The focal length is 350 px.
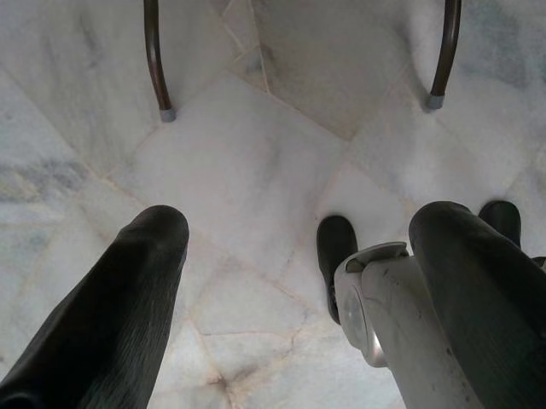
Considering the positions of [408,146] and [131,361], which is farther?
[408,146]

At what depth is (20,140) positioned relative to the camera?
60.0cm

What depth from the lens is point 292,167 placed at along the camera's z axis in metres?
0.576

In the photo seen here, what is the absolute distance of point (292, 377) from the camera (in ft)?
1.953

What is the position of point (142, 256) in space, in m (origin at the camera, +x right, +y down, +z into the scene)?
(-0.029, 0.011, 0.075)

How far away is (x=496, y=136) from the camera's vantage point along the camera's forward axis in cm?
55.5

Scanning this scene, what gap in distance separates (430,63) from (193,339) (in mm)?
608

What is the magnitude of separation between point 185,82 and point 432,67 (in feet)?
1.327

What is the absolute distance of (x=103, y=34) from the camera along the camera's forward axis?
0.582m

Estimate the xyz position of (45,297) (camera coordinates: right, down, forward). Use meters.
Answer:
(-0.408, 0.166, 0.612)

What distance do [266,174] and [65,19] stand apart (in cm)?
43.4

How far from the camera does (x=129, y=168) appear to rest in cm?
59.1

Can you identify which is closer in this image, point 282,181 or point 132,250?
point 132,250

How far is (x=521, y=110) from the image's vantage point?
55.0cm

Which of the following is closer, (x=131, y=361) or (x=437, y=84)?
(x=131, y=361)

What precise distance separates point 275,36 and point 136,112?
26.5cm

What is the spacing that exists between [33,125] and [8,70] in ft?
0.338

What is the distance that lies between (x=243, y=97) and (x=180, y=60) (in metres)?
0.124

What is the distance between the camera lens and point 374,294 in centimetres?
22.9

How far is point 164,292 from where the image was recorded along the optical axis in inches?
3.18

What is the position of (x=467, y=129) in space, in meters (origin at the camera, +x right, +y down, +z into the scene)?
(0.312, -0.123, 0.556)
